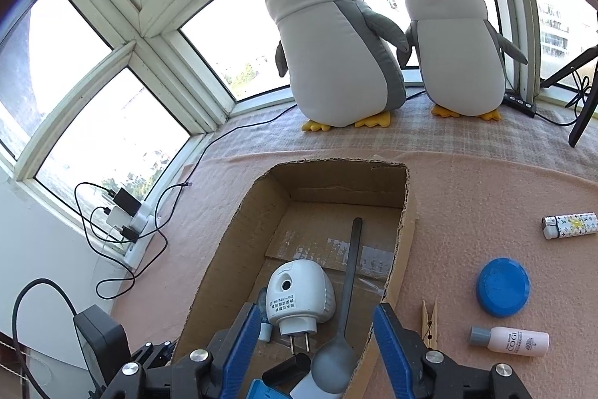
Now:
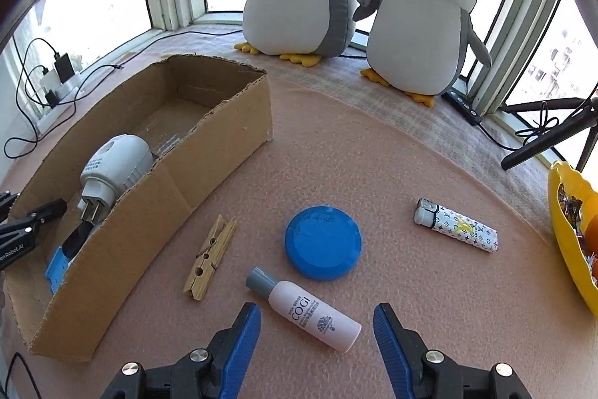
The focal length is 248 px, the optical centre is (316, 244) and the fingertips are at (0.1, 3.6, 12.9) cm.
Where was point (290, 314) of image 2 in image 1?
[507, 348]
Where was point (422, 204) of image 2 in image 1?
[547, 223]
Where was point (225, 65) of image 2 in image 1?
[351, 164]
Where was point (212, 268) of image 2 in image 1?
[436, 343]
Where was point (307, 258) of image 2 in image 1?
[501, 304]
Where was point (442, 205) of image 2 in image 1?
[557, 214]
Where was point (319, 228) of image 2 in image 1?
[500, 279]
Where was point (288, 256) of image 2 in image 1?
[486, 309]
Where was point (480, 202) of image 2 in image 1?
[574, 192]
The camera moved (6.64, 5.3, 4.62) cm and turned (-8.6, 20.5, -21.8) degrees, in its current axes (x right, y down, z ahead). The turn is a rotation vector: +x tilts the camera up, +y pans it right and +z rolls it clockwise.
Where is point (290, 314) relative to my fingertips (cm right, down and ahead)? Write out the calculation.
Match in image 1: (507, 348)
Lens distortion: too large to triangulate
Depth by eye ≈ 13.3 cm
Right of the camera = (x - centre x) · depth / focal length = (290 - 316) · 13.3 / 248 = -1.4 cm
Down from the camera = (y - centre y) · depth / focal length = (314 - 244) · 13.3 / 248 = 3.8 cm
From the fingertips = (right, down, depth) - fingertips = (-1.4, 3.8, 13.3) - (0.1, 3.6, 12.9) = (-1.5, 0.2, 0.4) cm
Between the fingers? yes
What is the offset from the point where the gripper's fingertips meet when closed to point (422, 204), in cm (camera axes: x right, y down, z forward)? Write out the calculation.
Match in image 1: (547, 223)
Lens distortion: too large to triangulate
Depth by eye ≈ 17.8 cm
Right of the camera ≈ 8.3 cm
Down from the camera ≈ -3.0 cm
From the fingertips = (right, down, depth) - fingertips = (8.3, -3.0, 17.8) - (0.1, 3.6, 12.9) = (8.2, -6.6, 4.9) cm
Between the fingers? no
